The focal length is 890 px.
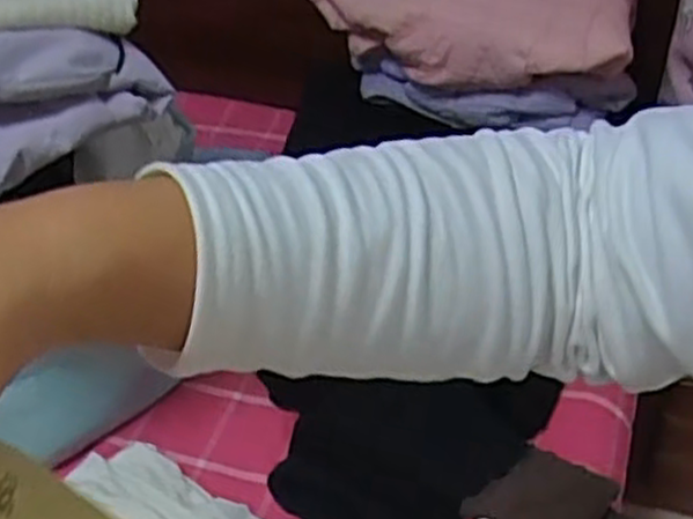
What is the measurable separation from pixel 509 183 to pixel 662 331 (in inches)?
2.86

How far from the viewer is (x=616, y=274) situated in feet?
0.995

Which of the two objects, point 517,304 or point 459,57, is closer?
point 517,304

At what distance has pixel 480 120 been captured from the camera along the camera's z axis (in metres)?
1.200

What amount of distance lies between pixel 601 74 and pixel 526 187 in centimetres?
89.1

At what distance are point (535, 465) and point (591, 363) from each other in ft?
1.558

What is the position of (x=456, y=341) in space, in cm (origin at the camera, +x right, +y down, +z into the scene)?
(3.9, 2.9, 31.6)

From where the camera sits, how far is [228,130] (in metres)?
1.561

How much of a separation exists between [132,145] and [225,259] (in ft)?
2.292

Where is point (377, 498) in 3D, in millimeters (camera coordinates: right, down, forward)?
(29, 222, 824)

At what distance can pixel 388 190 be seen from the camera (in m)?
0.297

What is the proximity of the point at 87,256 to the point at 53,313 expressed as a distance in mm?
17

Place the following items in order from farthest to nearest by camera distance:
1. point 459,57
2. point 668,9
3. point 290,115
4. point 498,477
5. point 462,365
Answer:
point 290,115, point 668,9, point 459,57, point 498,477, point 462,365

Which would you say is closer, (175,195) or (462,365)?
(175,195)

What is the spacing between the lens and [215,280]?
0.259 m

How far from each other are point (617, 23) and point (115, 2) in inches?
27.73

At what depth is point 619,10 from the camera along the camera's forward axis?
1.172 meters

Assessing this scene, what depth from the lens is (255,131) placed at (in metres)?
1.547

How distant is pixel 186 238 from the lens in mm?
255

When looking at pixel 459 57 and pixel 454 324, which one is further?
pixel 459 57

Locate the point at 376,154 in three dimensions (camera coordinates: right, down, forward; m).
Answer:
(0.011, -0.037, 0.310)

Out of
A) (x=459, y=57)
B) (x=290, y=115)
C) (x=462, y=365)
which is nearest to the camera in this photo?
(x=462, y=365)

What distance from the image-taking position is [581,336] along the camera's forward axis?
0.327 meters
